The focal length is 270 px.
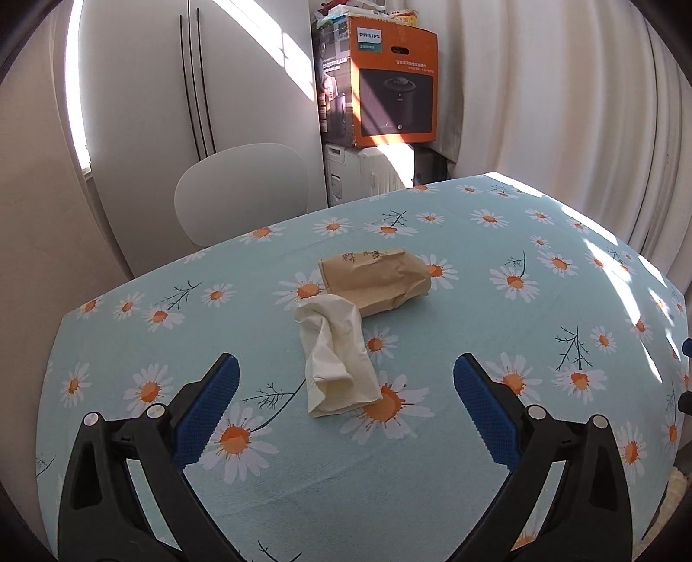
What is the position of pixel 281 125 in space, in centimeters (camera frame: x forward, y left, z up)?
(93.5, 26.1, 63.7)

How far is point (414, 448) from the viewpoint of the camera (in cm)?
14.1

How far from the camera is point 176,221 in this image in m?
0.920

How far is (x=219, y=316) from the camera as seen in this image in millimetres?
243

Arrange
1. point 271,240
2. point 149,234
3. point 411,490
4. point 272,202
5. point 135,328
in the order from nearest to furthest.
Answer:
point 411,490
point 135,328
point 271,240
point 272,202
point 149,234

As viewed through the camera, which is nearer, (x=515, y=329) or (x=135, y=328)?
(x=515, y=329)

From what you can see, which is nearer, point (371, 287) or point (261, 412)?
point (261, 412)

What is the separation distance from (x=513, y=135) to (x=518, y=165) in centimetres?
11.8

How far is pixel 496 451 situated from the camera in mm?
64

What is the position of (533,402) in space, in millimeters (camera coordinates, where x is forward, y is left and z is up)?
(150, -143, -92)

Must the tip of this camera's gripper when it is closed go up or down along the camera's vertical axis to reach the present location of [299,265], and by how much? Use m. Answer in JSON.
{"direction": "up", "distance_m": 0.053}

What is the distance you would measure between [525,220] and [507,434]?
42.7 cm

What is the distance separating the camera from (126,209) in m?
0.767

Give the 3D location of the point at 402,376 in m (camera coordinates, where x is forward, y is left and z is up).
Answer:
(0.185, -0.042, -0.070)

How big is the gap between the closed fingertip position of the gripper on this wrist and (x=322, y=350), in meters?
0.032

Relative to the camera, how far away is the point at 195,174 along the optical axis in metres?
0.604

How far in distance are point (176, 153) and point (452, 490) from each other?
1.150 meters

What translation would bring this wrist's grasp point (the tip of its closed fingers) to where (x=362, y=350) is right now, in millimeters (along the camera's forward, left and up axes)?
(35, -11, -9)

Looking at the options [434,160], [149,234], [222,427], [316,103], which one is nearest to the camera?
[222,427]

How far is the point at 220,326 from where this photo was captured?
0.232m

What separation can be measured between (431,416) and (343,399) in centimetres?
6.2

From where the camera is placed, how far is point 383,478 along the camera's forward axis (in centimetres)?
12.8

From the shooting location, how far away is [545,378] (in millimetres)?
162

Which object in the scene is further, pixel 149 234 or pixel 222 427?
pixel 149 234

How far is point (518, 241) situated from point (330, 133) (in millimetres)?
936

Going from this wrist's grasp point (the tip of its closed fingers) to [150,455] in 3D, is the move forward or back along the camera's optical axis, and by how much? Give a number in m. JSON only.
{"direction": "back", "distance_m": 0.088}

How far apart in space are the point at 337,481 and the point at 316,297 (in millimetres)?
123
